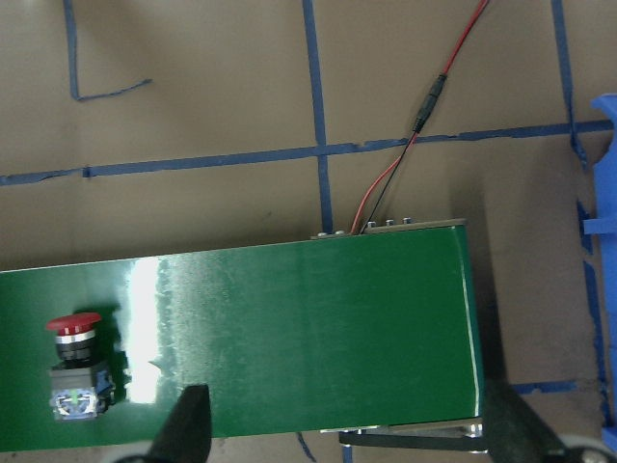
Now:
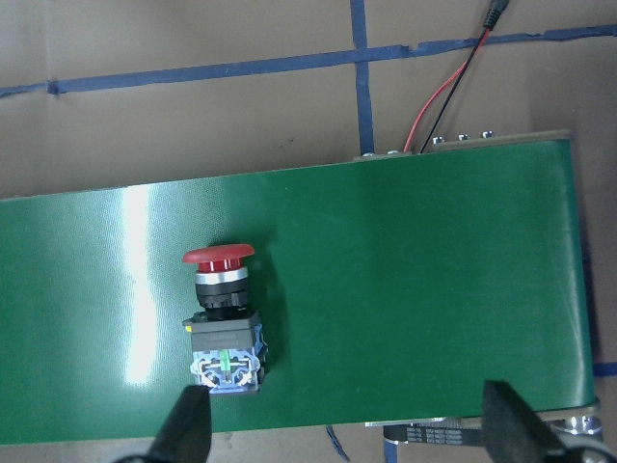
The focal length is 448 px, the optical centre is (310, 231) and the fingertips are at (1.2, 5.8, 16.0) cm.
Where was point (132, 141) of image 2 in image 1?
[148, 214]
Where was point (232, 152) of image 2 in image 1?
[225, 223]
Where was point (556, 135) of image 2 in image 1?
[456, 222]
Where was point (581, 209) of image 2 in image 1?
[485, 270]
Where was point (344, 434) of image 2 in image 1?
[310, 441]
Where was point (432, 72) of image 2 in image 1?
[375, 163]
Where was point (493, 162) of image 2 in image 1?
[409, 242]
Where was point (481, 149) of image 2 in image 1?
[401, 233]
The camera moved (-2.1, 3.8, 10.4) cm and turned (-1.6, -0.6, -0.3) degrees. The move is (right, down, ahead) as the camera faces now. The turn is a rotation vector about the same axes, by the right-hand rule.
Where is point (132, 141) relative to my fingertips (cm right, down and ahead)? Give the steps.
Match in image 1: (148, 214)
Lens distortion: small
With the camera's turn undone = (148, 214) rotated by (1.6, 0.6, 0.3) degrees = (153, 201)
Parallax in y = 201 - 141 = 60 px
Pixels from centre = 201 - 231 = -30 px
Depth = (focal length · move down - pixels from centre · move ahead) / parallax = (448 · 3.8 - (-30) · 10.4) / 60 = (1702.4 - (-312)) / 60 = 2014.4 / 60 = 33.6 cm
Right of the camera = (x - centre x) · depth / focal length = (132 - 310) · 33.6 / 448 = -13.3 cm
Down from the camera = (y - centre y) · depth / focal length = (141 - 231) · 33.6 / 448 = -6.8 cm
Offset = (right, down, depth) - fingertips = (-13.3, -6.8, 33.6) - (1.2, 5.8, 16.0) = (-14.5, -12.6, 17.6) cm
Between the fingers? no
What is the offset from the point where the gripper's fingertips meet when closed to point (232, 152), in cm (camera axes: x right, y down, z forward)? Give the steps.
Match in image 1: (225, 223)
Lens distortion: small
With the camera's turn undone = (225, 223) rotated by (1.6, 0.6, 0.3) degrees = (230, 210)
Parallax in y = 210 - 152 = 58 px
Pixels from centre = 210 - 231 = -21 px
Depth = (focal length · move down - pixels from centre · move ahead) / parallax = (448 · 3.8 - (-21) · 10.4) / 58 = (1702.4 - (-218.4)) / 58 = 1920.8 / 58 = 33.1 cm
Right of the camera = (x - centre x) · depth / focal length = (232 - 310) · 33.1 / 448 = -5.8 cm
Down from the camera = (y - centre y) · depth / focal length = (152 - 231) · 33.1 / 448 = -5.8 cm
Offset = (right, down, depth) - fingertips = (-5.8, -5.8, 33.1) - (1.2, 5.8, 16.0) = (-7.0, -11.6, 17.1) cm
Between the fingers? no
